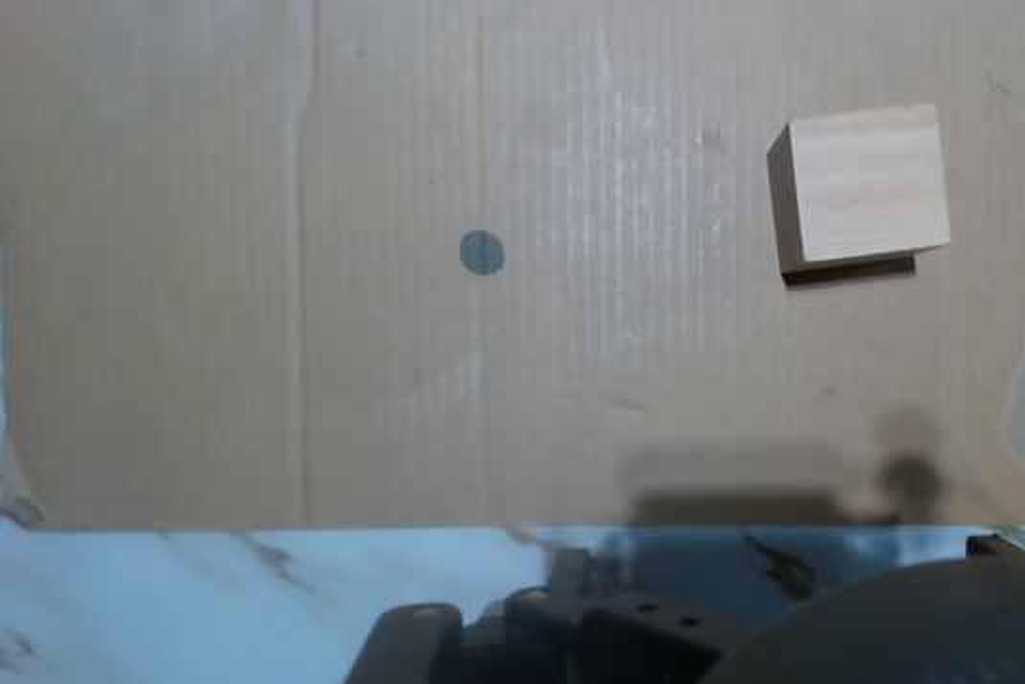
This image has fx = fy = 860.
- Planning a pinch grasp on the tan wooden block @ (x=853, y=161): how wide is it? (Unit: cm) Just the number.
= 7
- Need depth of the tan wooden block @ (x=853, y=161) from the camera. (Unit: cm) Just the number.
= 36
